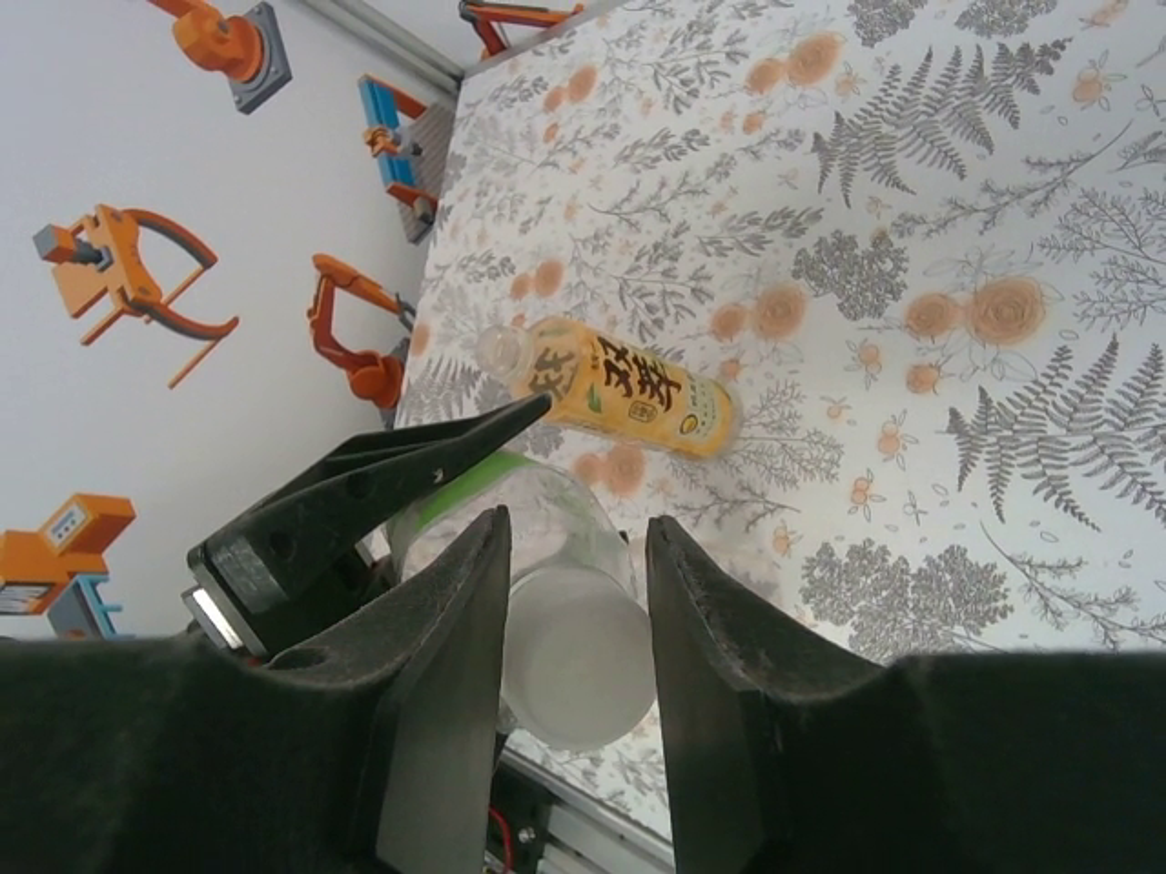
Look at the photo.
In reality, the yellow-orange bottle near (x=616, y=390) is 2.1 inches wide.
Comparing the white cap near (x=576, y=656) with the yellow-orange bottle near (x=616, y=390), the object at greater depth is the yellow-orange bottle.
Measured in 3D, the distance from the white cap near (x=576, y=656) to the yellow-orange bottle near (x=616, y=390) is 11.4 inches.
